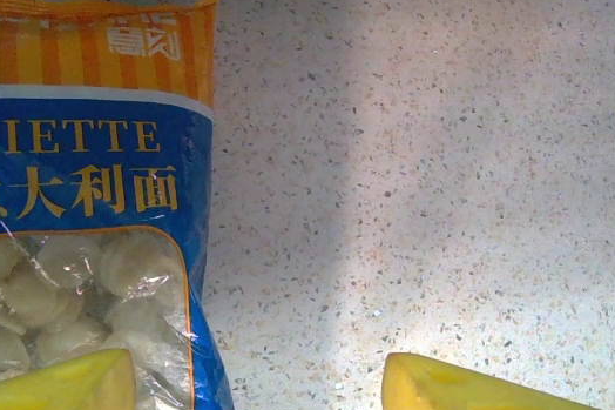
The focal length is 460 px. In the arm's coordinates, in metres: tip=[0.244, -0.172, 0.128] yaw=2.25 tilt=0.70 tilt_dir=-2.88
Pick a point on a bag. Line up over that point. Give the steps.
Bag: pixel (44, 129)
Where the gripper would land: (195, 338)
Gap right in the image ≈ -0.051 m
Gap up in the image ≈ 0.066 m
Image right, in the arm's axes = (cos(yaw), sin(yaw)) = (cos(2.25), sin(2.25)) = (-0.628, 0.778)
Image up, in the arm's axes = (-sin(yaw), cos(yaw)) = (-0.778, -0.628)
Move = gap right × image right + gap up × image up = -0.051 × (-0.628, 0.778) + 0.066 × (-0.778, -0.628) = (-0.019, -0.081) m
Goal = tip + move = (0.244, -0.172) + (-0.019, -0.081) = (0.225, -0.253) m
Length of the move = √((-0.019)² + (-0.081)²) = 0.083 m
Lined up before moving (within 0.02 m)? 0.083 ≥ 0.02, so no
